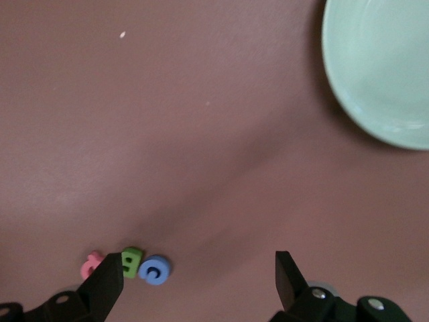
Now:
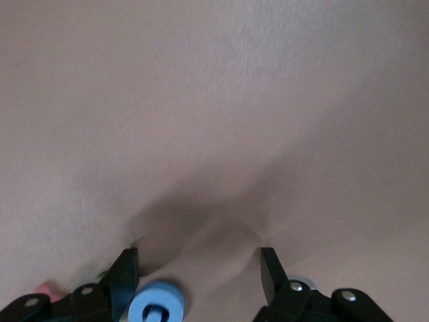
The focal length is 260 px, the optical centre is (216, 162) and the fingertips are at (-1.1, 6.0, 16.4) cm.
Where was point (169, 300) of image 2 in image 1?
[161, 266]
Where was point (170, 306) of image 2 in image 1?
[161, 269]
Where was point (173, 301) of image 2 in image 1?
[163, 267]
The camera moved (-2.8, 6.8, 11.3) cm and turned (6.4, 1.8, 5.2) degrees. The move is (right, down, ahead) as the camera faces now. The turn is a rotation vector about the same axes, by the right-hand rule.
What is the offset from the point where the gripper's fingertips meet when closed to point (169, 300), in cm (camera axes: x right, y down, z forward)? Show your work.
In image 1: (161, 266)
Lens distortion: small
With the camera's turn undone = (161, 266) rotated by (-6.4, -1.8, -5.2) degrees = (161, 308)
Parallax in x = 161 − 169 = -8 px, too small to triangulate
Estimated depth ≈ 14.8 cm
Right of the camera = (x − centre x) × depth ÷ focal length = (169 − 216) × 14.8 ÷ 260 = -2.7 cm
Down from the camera = (y − centre y) × depth ÷ focal length = (300 − 162) × 14.8 ÷ 260 = 7.9 cm
Offset = (right, down, depth) − fingertips = (-2.7, 7.9, 14.8) − (-1.1, 6.0, 16.4) = (-1.6, 1.9, -1.6) cm
Between the fingers? maybe
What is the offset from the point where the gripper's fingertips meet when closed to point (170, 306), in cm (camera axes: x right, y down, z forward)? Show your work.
In image 1: (161, 269)
Lens distortion: small
With the camera's turn undone = (161, 269) rotated by (-6.4, -1.8, -5.2) degrees = (161, 311)
Parallax in x = 161 − 170 = -9 px, too small to triangulate
Estimated depth ≈ 14.9 cm
Right of the camera = (x − centre x) × depth ÷ focal length = (170 − 216) × 14.9 ÷ 260 = -2.6 cm
Down from the camera = (y − centre y) × depth ÷ focal length = (306 − 162) × 14.9 ÷ 260 = 8.3 cm
Offset = (right, down, depth) − fingertips = (-2.6, 8.3, 14.9) − (-1.1, 6.0, 16.4) = (-1.5, 2.3, -1.5) cm
Between the fingers? no
